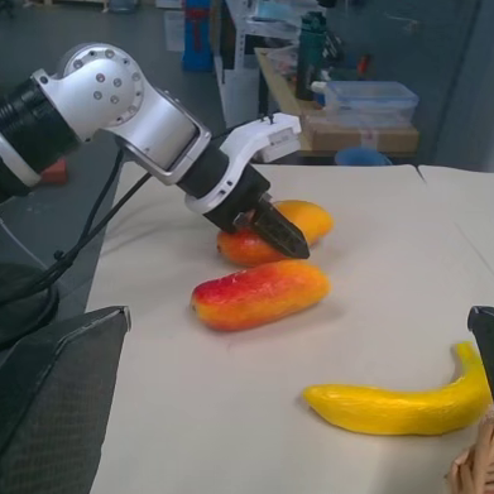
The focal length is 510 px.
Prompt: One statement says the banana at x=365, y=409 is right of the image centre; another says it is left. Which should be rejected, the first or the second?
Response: the second

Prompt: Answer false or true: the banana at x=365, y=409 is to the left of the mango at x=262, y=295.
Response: false

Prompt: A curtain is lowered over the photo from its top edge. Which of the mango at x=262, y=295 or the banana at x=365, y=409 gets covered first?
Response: the mango

